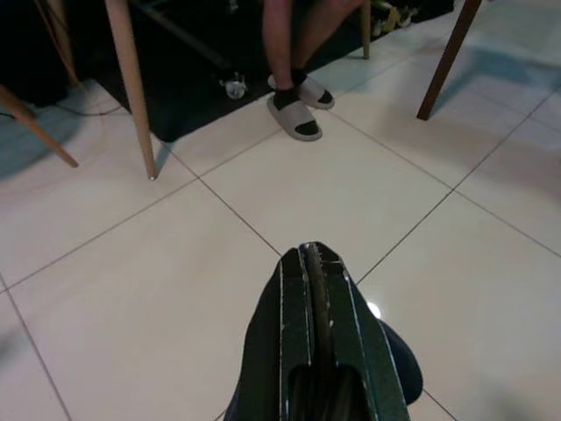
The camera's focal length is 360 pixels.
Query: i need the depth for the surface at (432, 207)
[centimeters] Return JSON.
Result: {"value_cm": 105.9}
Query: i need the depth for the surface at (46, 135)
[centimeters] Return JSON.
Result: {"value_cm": 101.8}
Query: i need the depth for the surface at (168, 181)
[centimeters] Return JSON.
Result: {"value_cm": 108.0}
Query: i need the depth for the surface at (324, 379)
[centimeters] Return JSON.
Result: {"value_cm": 6.6}
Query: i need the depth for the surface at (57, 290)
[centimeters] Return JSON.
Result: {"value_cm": 87.3}
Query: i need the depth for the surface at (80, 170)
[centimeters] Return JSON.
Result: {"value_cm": 109.3}
